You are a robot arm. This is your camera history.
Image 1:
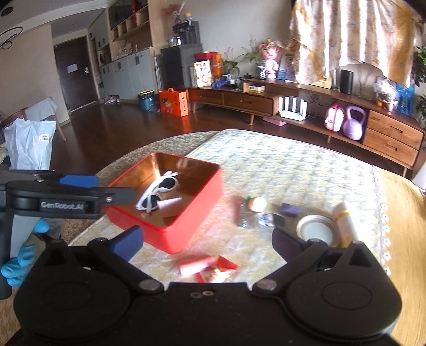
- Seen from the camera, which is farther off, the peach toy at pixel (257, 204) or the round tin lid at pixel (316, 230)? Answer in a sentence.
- Of the peach toy at pixel (257, 204) and the round tin lid at pixel (316, 230), the more remote from the camera is the peach toy.
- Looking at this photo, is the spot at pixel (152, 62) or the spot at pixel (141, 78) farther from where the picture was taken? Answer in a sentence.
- Of the pair the spot at pixel (152, 62) and the spot at pixel (141, 78), the one farther out is the spot at pixel (141, 78).
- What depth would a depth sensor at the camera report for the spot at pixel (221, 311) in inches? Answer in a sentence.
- The distance from the camera to the spot at pixel (221, 311) is 1.8in.
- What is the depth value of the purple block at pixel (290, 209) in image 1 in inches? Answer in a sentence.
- The purple block at pixel (290, 209) in image 1 has a depth from the camera of 13.3in.
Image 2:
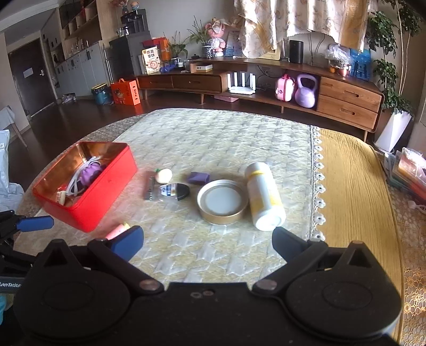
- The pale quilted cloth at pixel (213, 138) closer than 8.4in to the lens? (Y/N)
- N
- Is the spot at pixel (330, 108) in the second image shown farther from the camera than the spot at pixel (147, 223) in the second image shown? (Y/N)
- Y
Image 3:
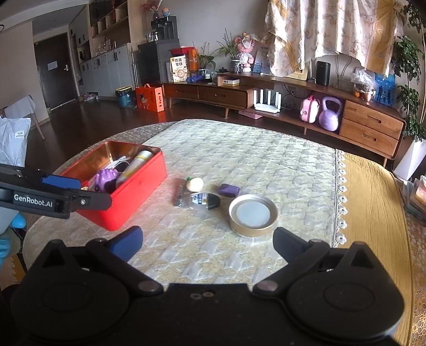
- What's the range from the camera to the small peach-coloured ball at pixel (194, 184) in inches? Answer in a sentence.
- The range from the camera to the small peach-coloured ball at pixel (194, 184) is 14.4in.
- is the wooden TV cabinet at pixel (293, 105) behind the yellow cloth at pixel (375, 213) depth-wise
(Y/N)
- Y
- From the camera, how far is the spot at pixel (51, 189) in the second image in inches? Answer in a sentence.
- The spot at pixel (51, 189) in the second image sits 13.9in from the camera.
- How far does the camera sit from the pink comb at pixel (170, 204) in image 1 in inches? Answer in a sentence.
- The pink comb at pixel (170, 204) in image 1 has a depth from the camera of 13.3in.
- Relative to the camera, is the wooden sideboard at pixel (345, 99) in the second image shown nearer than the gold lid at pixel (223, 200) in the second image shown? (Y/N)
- N
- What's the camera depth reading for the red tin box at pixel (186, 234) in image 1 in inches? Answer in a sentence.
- The z-distance from the camera to the red tin box at pixel (186, 234) in image 1 is 12.1in.
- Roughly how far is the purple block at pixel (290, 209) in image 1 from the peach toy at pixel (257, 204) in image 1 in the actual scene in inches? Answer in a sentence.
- Measured point to point, the purple block at pixel (290, 209) in image 1 and the peach toy at pixel (257, 204) in image 1 are 2.5in apart.
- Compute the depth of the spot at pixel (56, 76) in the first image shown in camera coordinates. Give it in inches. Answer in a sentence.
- The camera sees the spot at pixel (56, 76) in the first image shown at a depth of 103.9in.
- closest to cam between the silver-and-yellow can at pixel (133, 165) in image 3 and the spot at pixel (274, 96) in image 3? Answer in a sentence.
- Of the two, the silver-and-yellow can at pixel (133, 165) in image 3 and the spot at pixel (274, 96) in image 3, the one nearest the camera is the silver-and-yellow can at pixel (133, 165) in image 3.
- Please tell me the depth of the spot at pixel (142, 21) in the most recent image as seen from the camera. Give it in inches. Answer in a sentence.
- The spot at pixel (142, 21) in the most recent image lies at roughly 87.1in from the camera.
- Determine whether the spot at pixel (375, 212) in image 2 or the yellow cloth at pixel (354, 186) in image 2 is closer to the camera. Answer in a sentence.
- Of the spot at pixel (375, 212) in image 2 and the yellow cloth at pixel (354, 186) in image 2, the shallower in depth is the spot at pixel (375, 212) in image 2.
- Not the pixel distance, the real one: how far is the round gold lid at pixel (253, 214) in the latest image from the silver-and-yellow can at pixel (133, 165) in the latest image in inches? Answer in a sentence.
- Measured point to point, the round gold lid at pixel (253, 214) in the latest image and the silver-and-yellow can at pixel (133, 165) in the latest image are 9.3in apart.
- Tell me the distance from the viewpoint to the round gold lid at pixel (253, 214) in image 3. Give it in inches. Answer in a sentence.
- As far as I can tell, the round gold lid at pixel (253, 214) in image 3 is 11.9in from the camera.
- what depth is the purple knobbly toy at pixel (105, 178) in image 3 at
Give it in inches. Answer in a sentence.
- The camera depth at the purple knobbly toy at pixel (105, 178) in image 3 is 13.6in.
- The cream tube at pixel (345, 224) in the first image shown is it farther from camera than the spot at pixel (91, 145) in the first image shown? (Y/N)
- N
